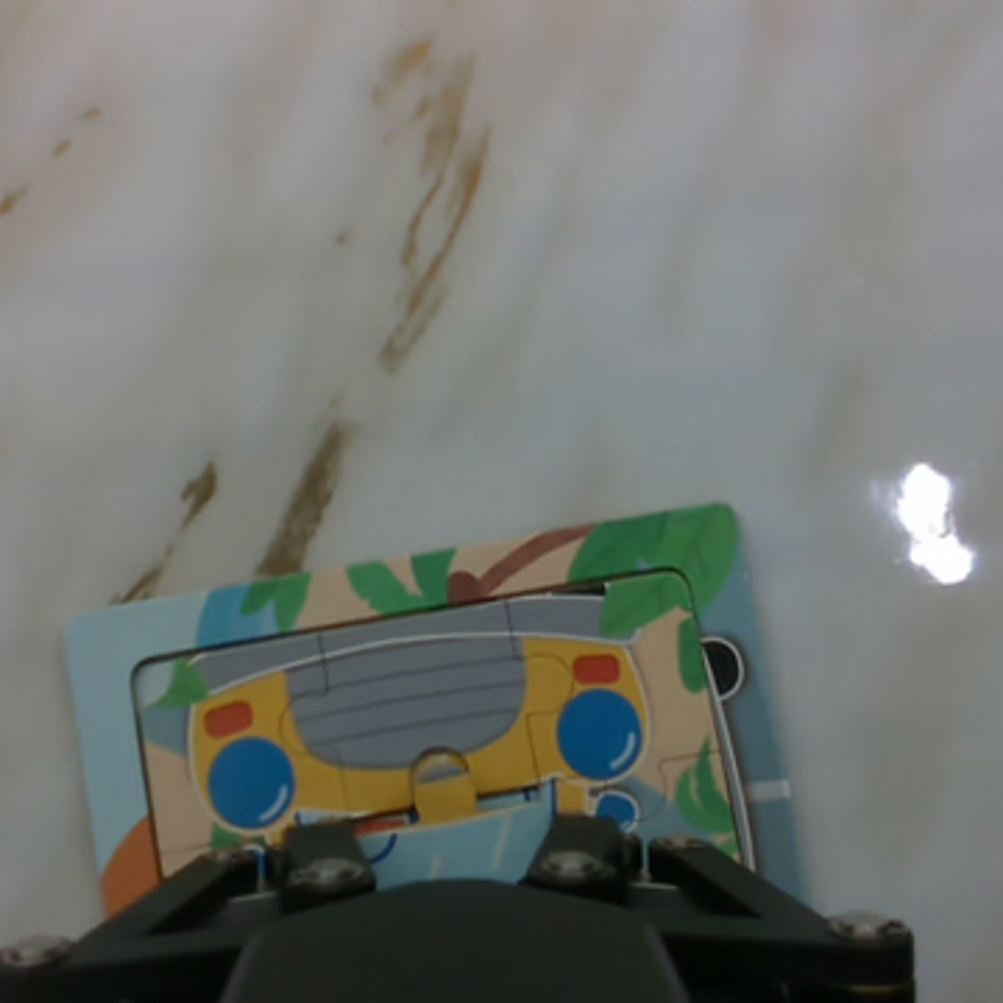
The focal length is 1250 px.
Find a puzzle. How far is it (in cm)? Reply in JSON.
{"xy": [444, 695], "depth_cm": 26.9}
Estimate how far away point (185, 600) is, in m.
0.269
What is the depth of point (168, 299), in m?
0.277
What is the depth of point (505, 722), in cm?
26.9
